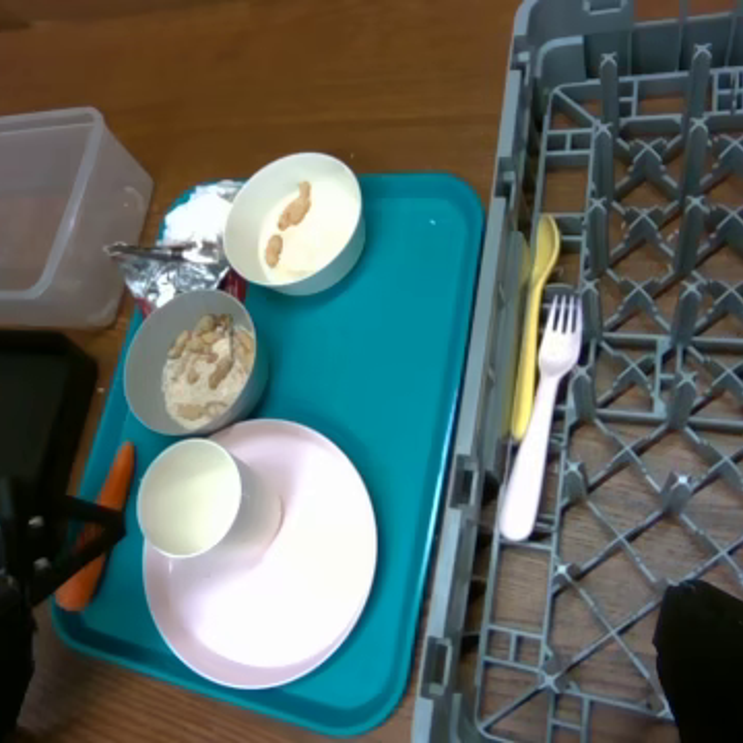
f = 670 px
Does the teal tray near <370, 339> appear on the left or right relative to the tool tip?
right
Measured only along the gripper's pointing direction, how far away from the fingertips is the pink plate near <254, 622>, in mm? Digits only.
285
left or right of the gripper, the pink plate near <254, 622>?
left
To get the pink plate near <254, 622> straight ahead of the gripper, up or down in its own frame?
down
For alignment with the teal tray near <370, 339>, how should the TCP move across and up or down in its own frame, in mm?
right 19; down 124
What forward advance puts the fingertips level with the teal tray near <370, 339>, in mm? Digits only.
409
